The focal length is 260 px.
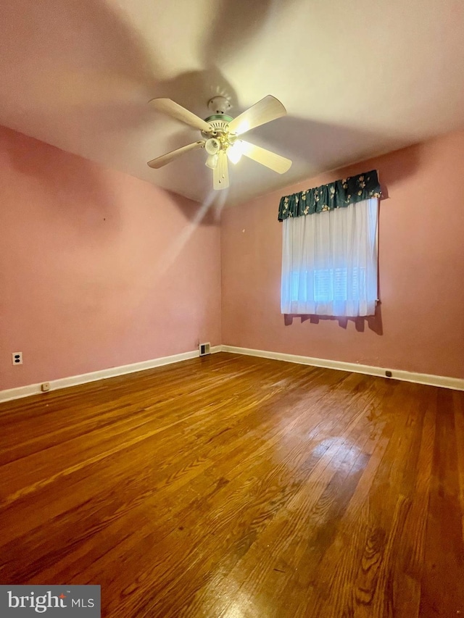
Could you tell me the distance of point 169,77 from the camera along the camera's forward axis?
5.49ft

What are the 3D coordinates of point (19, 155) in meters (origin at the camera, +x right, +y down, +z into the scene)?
(-1.84, -1.33, 2.24)

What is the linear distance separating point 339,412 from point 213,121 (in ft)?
7.54

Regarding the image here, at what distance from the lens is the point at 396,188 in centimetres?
261

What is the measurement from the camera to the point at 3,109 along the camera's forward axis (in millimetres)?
1947

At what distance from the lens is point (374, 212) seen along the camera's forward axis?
8.89 feet

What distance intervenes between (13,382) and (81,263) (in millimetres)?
1228

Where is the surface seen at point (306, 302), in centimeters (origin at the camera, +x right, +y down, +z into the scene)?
(92, -8, 321)

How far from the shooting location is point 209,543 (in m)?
0.88

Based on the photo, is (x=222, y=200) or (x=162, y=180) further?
(x=222, y=200)

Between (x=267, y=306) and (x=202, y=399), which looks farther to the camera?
(x=267, y=306)

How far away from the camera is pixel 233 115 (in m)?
2.05

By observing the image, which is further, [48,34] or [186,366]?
[186,366]

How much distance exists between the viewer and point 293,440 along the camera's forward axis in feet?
5.05

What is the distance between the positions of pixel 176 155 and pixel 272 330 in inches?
94.8

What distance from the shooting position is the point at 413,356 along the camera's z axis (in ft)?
8.41

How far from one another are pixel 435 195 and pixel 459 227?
365mm

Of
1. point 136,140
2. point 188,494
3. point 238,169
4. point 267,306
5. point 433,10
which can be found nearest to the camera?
point 188,494

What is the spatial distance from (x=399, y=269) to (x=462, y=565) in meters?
2.38

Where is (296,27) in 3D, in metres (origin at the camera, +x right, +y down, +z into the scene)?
(0.34, -1.51, 1.39)

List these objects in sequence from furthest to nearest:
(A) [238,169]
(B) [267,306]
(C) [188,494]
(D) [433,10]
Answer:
(B) [267,306], (A) [238,169], (D) [433,10], (C) [188,494]

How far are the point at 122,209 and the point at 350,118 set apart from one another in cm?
241

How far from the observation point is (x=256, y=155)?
2.06m
